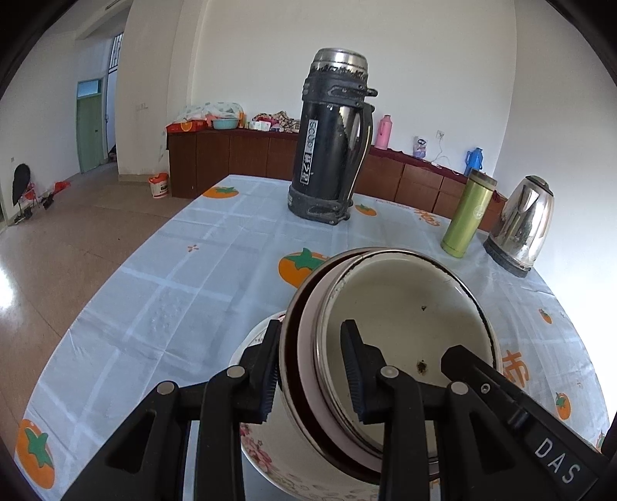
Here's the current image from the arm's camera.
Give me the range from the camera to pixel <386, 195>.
approximately 2.051 m

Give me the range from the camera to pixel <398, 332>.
approximately 0.138 m

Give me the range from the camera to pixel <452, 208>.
approximately 1.969 m

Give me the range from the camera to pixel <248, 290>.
approximately 0.279 m

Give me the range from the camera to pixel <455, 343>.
approximately 0.122 m

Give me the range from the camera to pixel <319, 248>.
approximately 0.377 m

